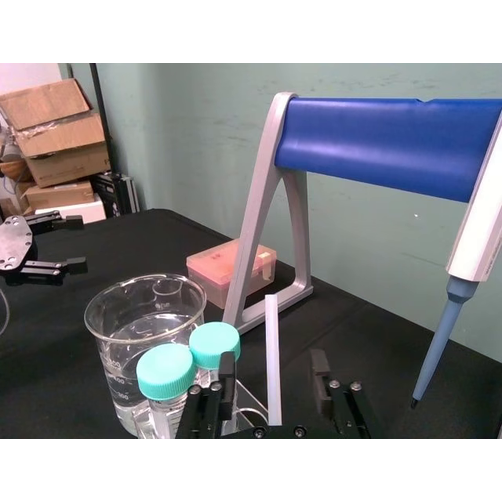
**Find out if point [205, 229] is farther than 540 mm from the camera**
yes

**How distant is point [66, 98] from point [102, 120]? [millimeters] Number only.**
703

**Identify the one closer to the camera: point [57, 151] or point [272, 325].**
point [272, 325]

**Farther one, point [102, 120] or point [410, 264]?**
point [102, 120]

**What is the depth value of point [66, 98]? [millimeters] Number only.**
1488

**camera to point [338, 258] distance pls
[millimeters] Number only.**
810

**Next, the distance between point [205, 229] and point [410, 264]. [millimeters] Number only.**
457

